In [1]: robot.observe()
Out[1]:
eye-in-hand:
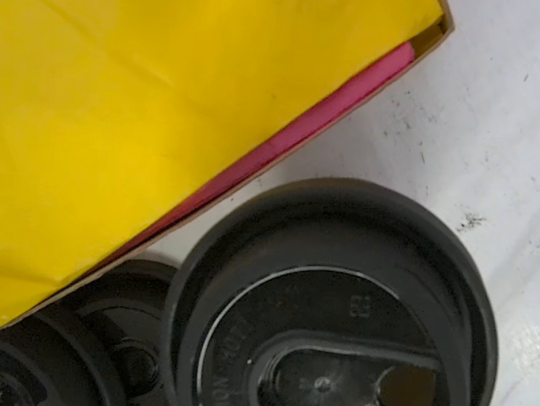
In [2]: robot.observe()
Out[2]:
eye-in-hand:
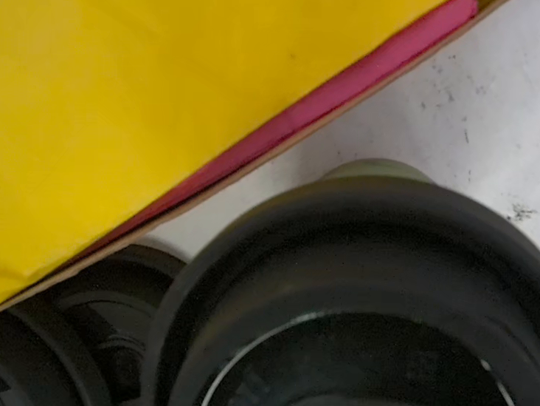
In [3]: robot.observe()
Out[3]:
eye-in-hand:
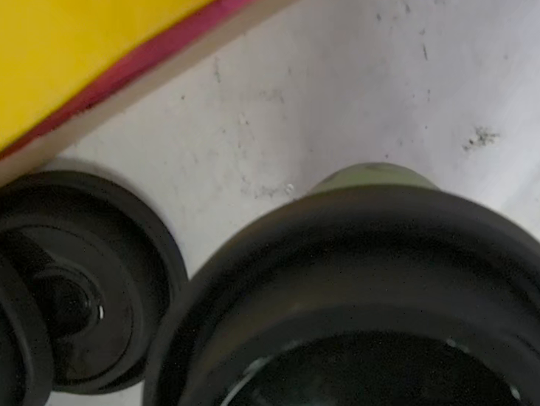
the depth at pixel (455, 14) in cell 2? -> 13.1 cm
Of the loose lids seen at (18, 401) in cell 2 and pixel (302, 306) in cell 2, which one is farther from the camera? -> the loose lids seen at (18, 401) in cell 2
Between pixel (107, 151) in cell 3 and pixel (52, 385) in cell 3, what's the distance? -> 8.8 cm
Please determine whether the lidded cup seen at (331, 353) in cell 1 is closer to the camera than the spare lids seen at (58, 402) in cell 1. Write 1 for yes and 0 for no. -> 1
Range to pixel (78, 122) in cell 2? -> 15.7 cm
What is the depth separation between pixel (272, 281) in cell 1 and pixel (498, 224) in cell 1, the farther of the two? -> 10.1 cm
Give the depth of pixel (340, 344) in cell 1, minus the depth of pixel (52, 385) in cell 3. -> -10.1 cm
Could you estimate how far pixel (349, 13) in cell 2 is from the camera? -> 13.7 cm
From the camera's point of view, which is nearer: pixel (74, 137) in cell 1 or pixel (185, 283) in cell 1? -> pixel (185, 283) in cell 1
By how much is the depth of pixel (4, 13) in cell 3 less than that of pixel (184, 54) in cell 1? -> 3.6 cm
